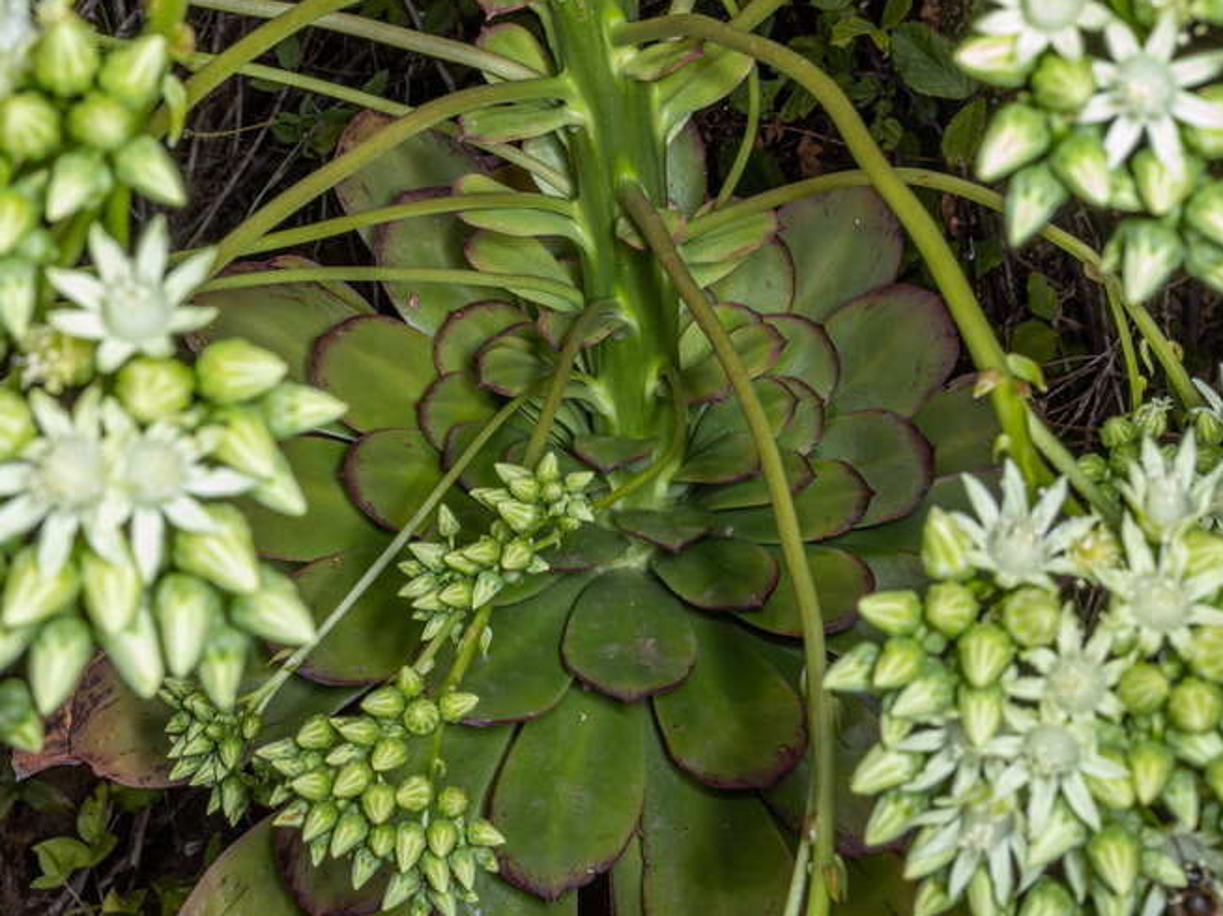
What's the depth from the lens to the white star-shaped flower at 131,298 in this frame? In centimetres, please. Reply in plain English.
From the lens, the white star-shaped flower at 131,298 is about 20.6 centimeters away.
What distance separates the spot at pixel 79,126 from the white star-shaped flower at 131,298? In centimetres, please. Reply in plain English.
Between the spot at pixel 79,126 and the white star-shaped flower at 131,298, the distance is 1.8 centimeters.
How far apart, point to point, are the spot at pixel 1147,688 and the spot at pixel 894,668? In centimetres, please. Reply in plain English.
The spot at pixel 1147,688 and the spot at pixel 894,668 sit about 2.7 centimeters from each other.
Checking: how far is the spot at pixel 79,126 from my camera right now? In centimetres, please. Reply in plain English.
The camera sees the spot at pixel 79,126 at a depth of 20.8 centimeters.
